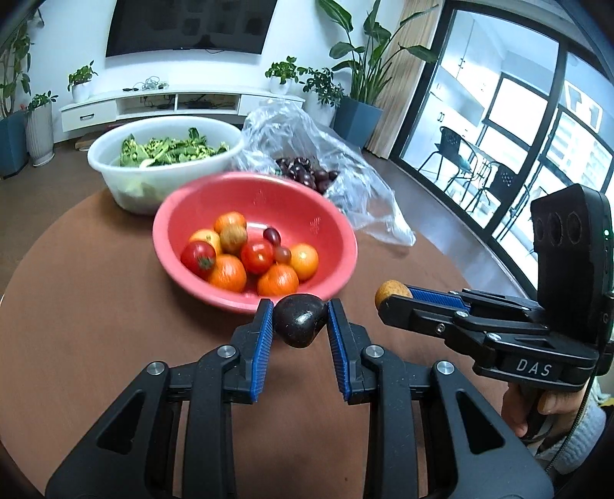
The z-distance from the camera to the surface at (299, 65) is 169.4 cm.
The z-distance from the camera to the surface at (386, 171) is 220.1 cm.
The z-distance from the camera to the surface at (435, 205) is 197.1 cm.
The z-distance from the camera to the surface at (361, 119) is 191.1 cm.
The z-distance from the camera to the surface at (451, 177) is 223.3 cm.
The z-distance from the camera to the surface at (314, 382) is 17.5 cm.
